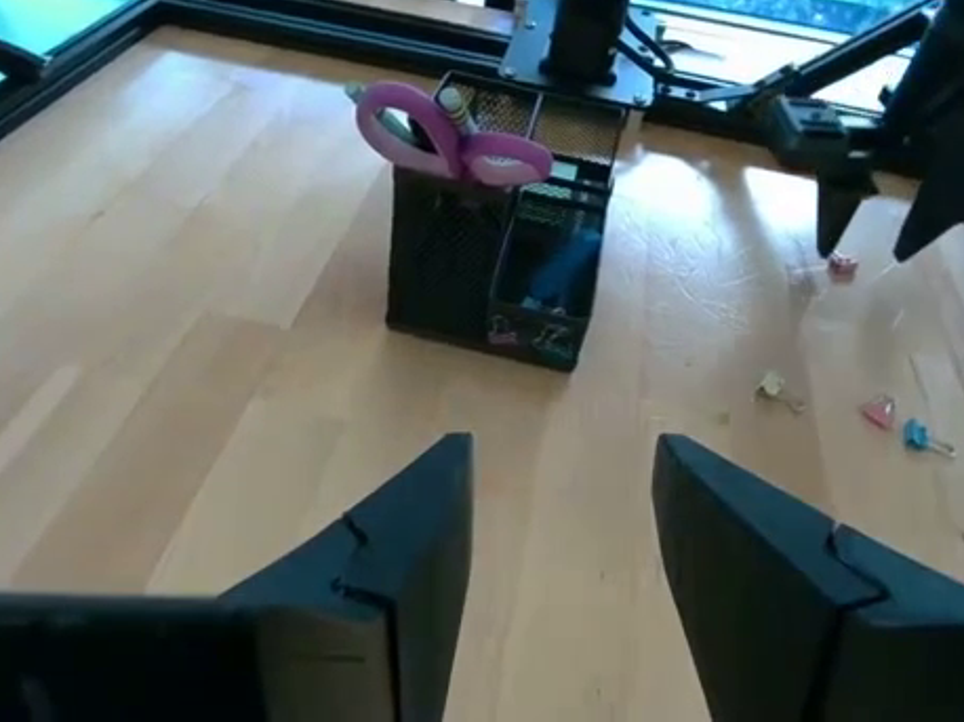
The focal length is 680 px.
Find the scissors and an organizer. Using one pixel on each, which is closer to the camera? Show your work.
Scissors: at (497, 161), depth ≈ 26.3 cm
Organizer: at (497, 247), depth ≈ 32.2 cm
Compare the depths: 26.3 < 32.2
Closer to the camera: scissors
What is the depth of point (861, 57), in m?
0.505
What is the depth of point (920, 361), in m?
0.408
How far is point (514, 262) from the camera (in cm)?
36.9
